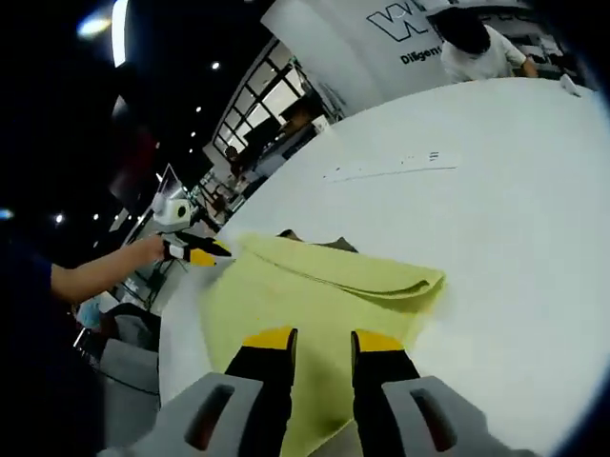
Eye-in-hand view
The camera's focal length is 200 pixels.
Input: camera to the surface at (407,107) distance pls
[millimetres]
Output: 442 mm
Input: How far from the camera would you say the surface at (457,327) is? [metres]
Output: 0.111 m
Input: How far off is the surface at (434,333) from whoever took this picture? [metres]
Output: 0.122 m
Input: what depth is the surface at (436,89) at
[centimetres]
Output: 37.8 cm
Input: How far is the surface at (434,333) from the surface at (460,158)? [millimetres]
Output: 219 mm
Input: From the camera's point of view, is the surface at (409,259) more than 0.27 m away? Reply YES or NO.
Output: NO
